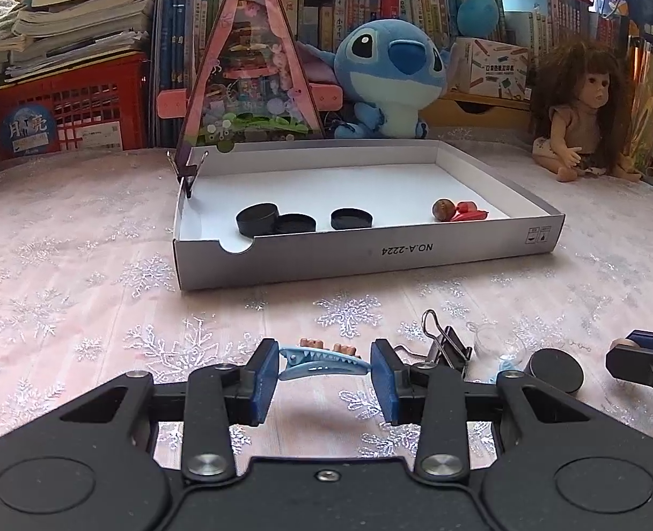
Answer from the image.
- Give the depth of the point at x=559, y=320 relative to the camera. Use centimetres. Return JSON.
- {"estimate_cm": 23.4}
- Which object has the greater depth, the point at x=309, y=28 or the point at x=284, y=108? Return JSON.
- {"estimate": "point at x=309, y=28"}
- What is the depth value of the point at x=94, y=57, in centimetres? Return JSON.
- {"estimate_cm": 40.1}
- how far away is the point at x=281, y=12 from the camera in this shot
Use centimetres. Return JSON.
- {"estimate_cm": 37.4}
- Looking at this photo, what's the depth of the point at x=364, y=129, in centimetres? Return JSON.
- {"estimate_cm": 46.8}
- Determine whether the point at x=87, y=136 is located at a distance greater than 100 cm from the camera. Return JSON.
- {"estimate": false}
